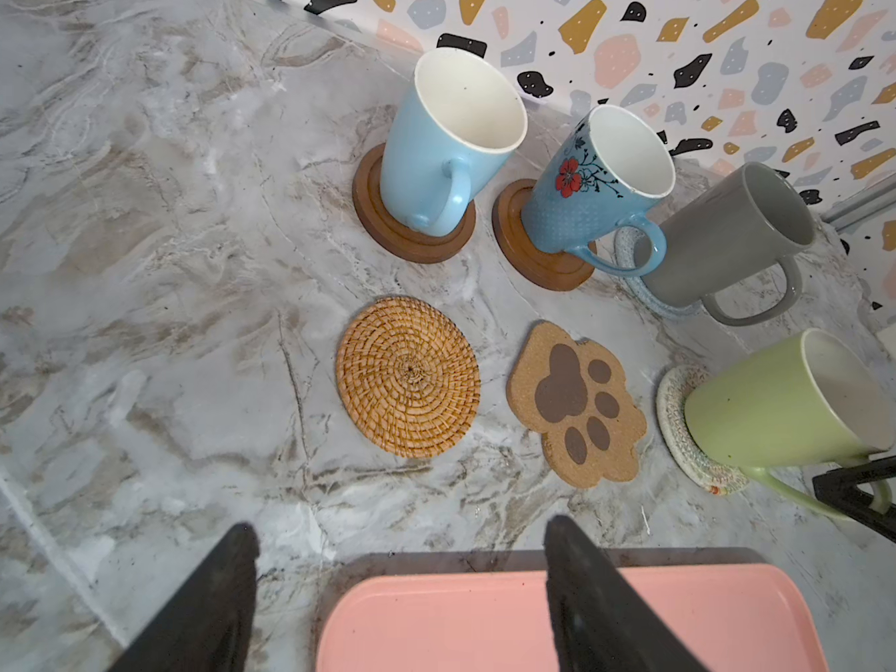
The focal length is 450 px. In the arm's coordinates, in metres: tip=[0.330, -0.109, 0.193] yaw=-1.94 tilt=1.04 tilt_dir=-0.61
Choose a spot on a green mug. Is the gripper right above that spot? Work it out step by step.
Green mug: at (772, 418)
Spot straight below the gripper: (274, 555)
Error right in the image ≈ 0.321 m
Error up in the image ≈ 0.077 m
Image right, in the arm's axes = (cos(yaw), sin(yaw)) = (cos(-1.94), sin(-1.94)) = (-0.361, -0.933)
Image up, in the arm's axes = (-sin(yaw), cos(yaw)) = (0.933, -0.361)
Move = error right × image right + error up × image up = 0.321 × (-0.361, -0.933) + 0.077 × (0.933, -0.361) = (-0.044, -0.327) m
New position = tip + move = (0.330, -0.109) + (-0.044, -0.327) = (0.286, -0.436) m
Distance to move = √((-0.044)² + (-0.327)²) = 0.330 m
Lined up (within 0.02 m)? 0.330 ≥ 0.02, so no
